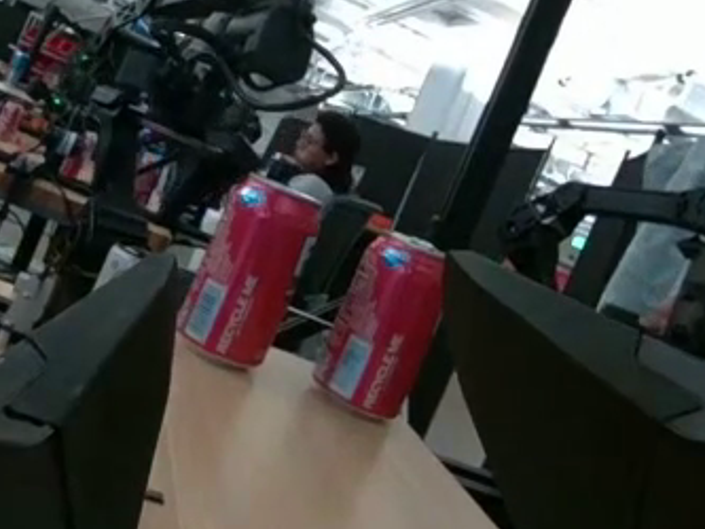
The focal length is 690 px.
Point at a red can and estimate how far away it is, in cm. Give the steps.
Pixel: (233, 309)
Edges: (214, 356), (285, 188)
Apparent size = √((285 − 214)² + (356 − 188)²) = 182 px
Actual size ≈ 11.9 cm
Distance from the camera = focal length × actual size ÷ apparent size = 690 × 11.9 ÷ 182 = 45.1 cm
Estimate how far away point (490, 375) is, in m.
0.09
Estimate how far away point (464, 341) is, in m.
0.10
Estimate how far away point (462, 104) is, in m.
5.06
